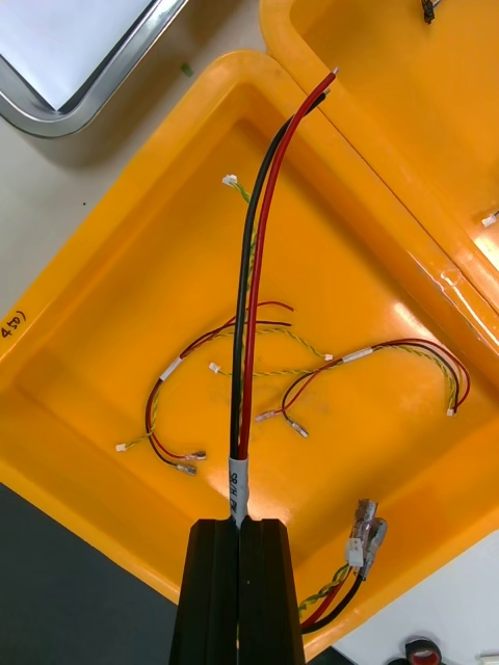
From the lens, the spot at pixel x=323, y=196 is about 27.6 centimeters away.
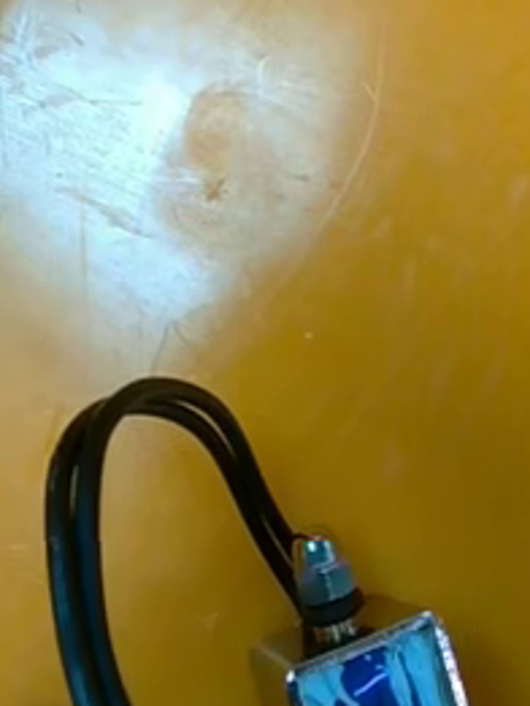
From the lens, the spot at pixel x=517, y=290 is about 11.1 centimeters away.
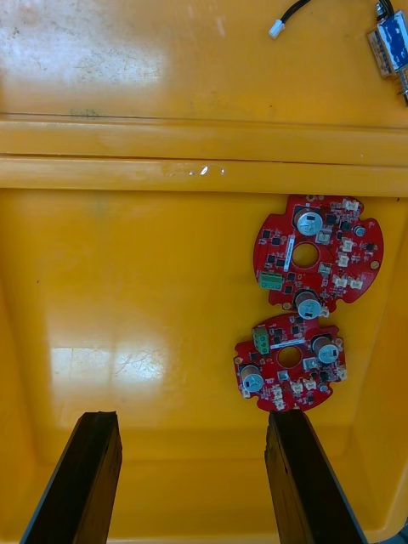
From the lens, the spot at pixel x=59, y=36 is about 19.6 centimeters away.
